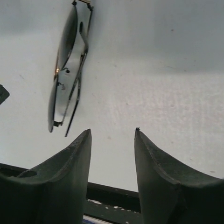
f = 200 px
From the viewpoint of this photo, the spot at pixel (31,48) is 23 centimeters away.
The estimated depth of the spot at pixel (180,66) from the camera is 17 centimeters.
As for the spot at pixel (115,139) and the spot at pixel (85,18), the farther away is the spot at pixel (115,139).
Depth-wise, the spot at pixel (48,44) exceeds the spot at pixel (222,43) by 6 centimeters.
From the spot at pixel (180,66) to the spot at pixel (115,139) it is 11 centimeters.
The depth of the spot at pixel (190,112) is 19 centimeters.
